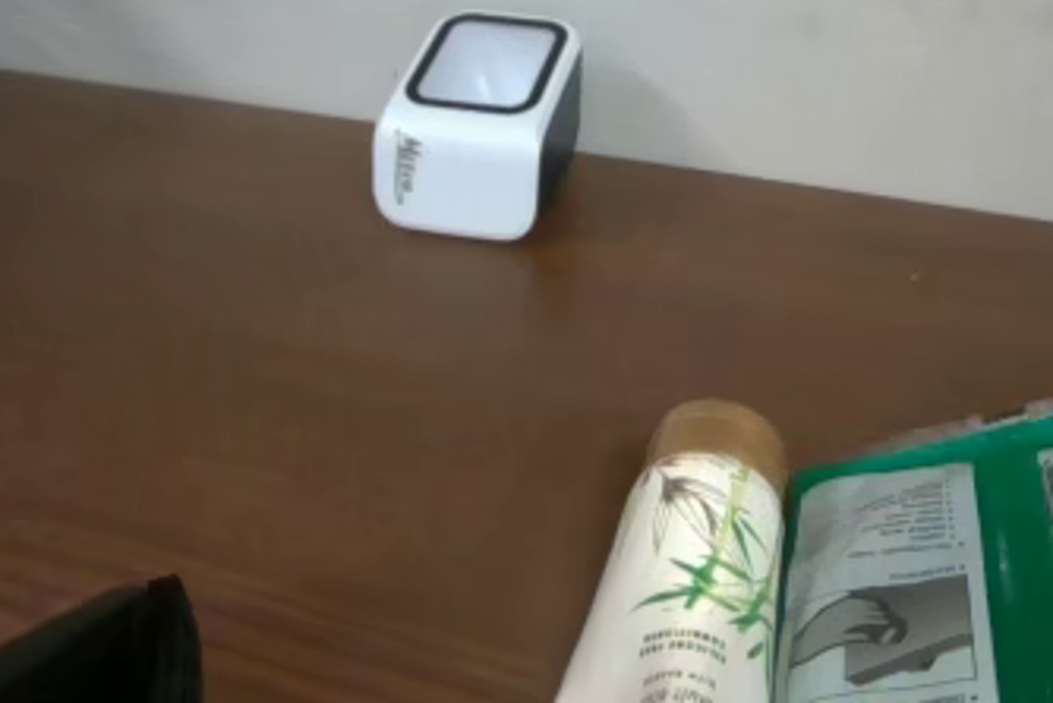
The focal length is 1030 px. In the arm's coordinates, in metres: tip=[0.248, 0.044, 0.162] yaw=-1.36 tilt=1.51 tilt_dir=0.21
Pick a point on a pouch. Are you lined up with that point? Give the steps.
Pouch: pixel (1019, 628)
Going straight down, the gripper lands: below the picture
Offset right in the picture ≈ 0.093 m
Offset up in the picture ≈ 0.125 m
Picture right, in the arm's axes = (cos(yaw), sin(yaw)) = (cos(-1.36), sin(-1.36)) = (0.209, -0.978)
Picture up, in the arm's axes = (-sin(yaw), cos(yaw)) = (0.978, 0.209)
Move = offset right × picture right + offset up × picture up = 0.093 × (0.209, -0.978) + 0.125 × (0.978, 0.209) = (0.142, -0.065) m
Target = tip + move = (0.248, 0.044) + (0.142, -0.065) = (0.390, -0.021) m
Length of the move = √(0.142² + (-0.065)²) = 0.156 m
Lined up (within 0.02 m)? 0.156 ≥ 0.02, so no
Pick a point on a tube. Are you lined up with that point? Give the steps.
Tube: pixel (673, 641)
Going straight down, the gripper lands: below the picture
Offset right in the picture ≈ 0.003 m
Offset up in the picture ≈ 0.122 m
Picture right, in the arm's axes = (cos(yaw), sin(yaw)) = (cos(-1.36), sin(-1.36)) = (0.209, -0.978)
Picture up, in the arm's axes = (-sin(yaw), cos(yaw)) = (0.978, 0.209)
Move = offset right × picture right + offset up × picture up = 0.003 × (0.209, -0.978) + 0.122 × (0.978, 0.209) = (0.120, 0.023) m
Target = tip + move = (0.248, 0.044) + (0.120, 0.023) = (0.368, 0.067) m
Length of the move = √(0.120² + 0.023²) = 0.122 m
Lined up (within 0.02 m)? 0.122 ≥ 0.02, so no
